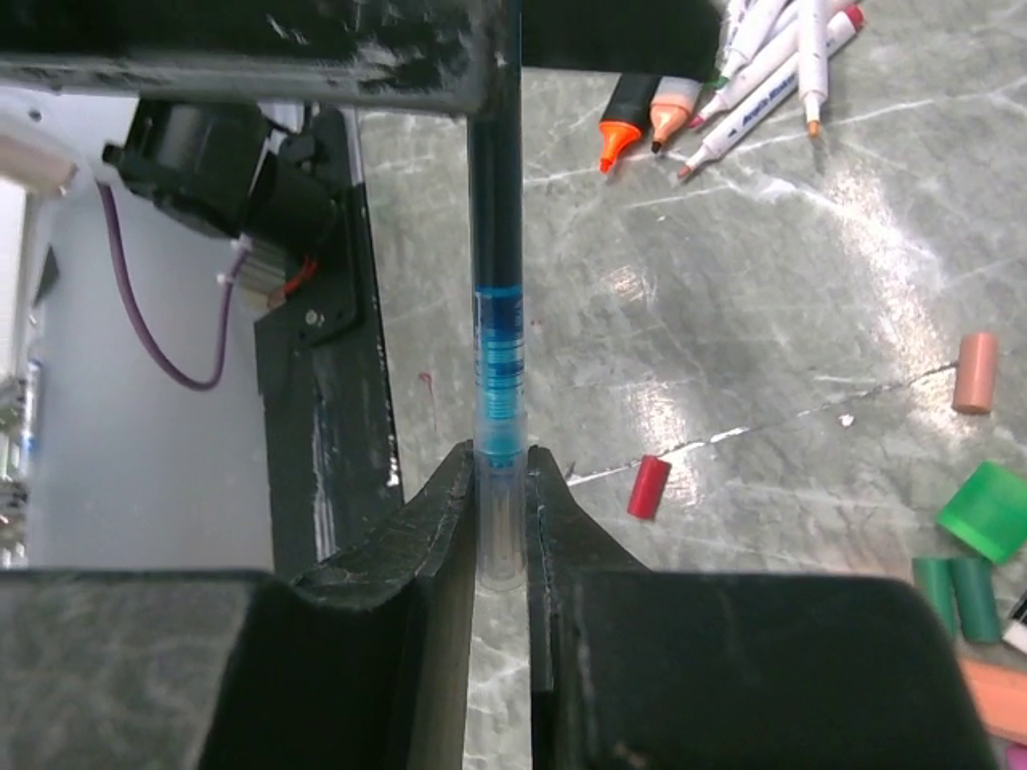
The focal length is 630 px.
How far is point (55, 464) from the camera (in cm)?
64.3
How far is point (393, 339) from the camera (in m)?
0.433
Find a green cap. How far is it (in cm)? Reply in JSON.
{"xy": [992, 510], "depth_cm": 23.3}
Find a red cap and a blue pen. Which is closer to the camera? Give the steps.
Red cap: pixel (647, 486), depth ≈ 31.0 cm
Blue pen: pixel (498, 353), depth ≈ 12.2 cm
Compare the depths: 12.2 < 31.0
Closer to the camera: blue pen
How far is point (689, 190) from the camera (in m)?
0.341
